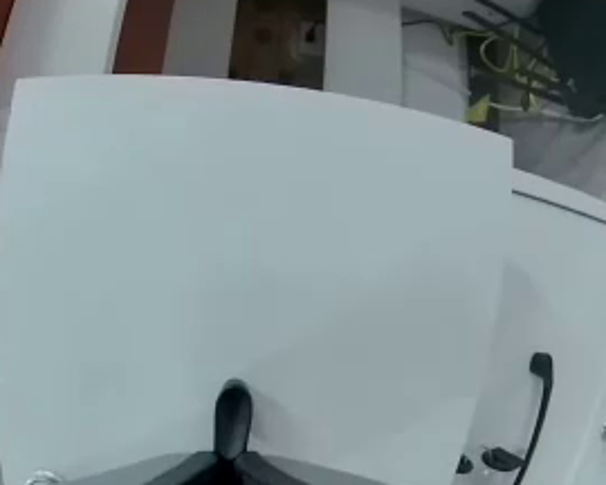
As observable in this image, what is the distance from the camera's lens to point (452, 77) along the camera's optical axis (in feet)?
2.402

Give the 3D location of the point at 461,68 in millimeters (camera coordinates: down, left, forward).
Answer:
(-392, -365, 736)

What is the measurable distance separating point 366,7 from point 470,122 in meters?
0.322

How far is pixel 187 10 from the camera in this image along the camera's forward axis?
57.7 cm

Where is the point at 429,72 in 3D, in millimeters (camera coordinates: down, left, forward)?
(-367, -283, 720)

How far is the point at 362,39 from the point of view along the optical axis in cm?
62.3

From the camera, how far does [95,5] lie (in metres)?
0.160

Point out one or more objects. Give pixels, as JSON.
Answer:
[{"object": "handle", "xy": [230, 418]}]

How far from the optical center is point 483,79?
74.0cm

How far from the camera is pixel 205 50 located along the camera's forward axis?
0.587m

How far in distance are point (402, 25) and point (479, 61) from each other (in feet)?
0.660

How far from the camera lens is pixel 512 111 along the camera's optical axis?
713mm

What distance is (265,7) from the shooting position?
2.260 ft

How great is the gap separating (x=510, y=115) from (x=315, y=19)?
0.469 m
